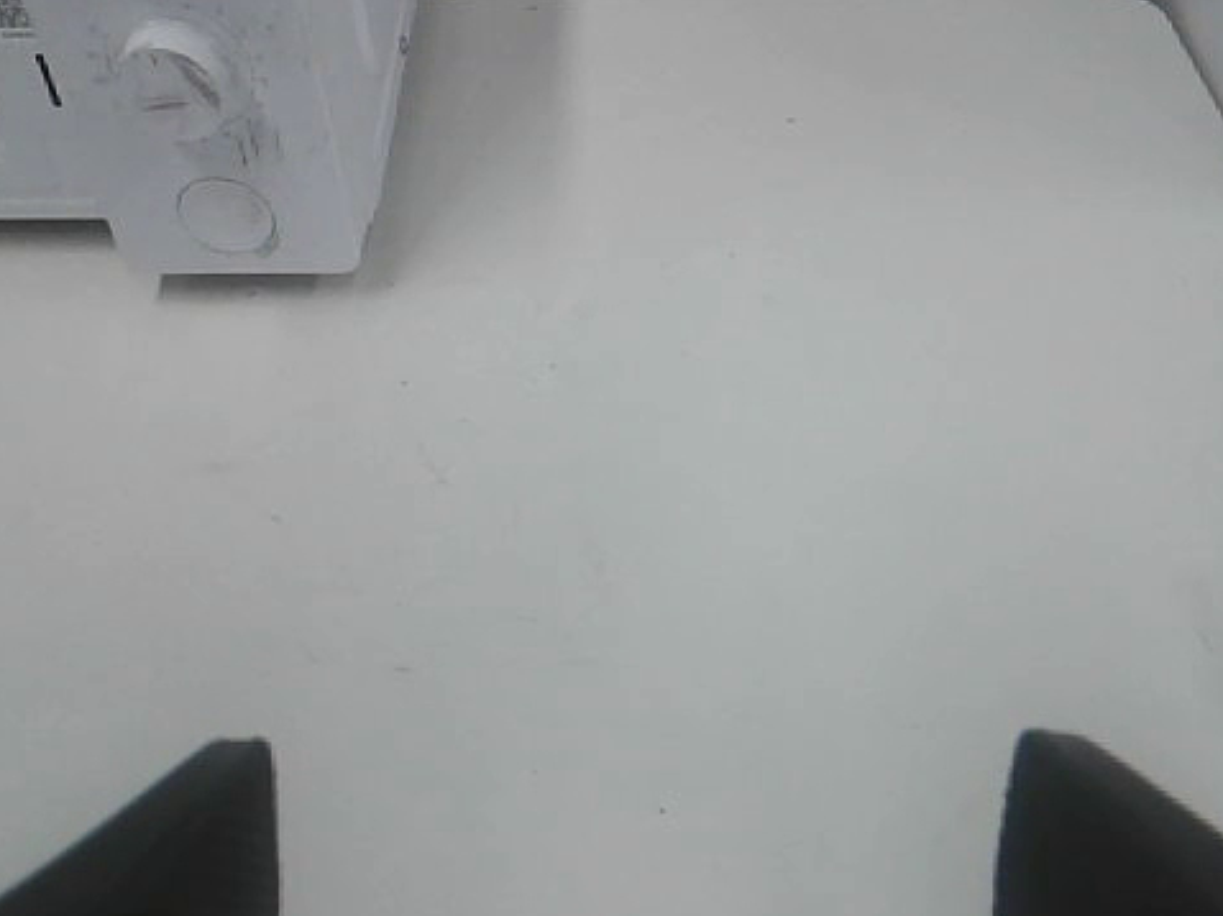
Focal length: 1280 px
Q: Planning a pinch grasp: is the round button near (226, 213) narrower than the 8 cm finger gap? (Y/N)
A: Y.
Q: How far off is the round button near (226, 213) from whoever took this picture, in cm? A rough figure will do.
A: 49 cm.
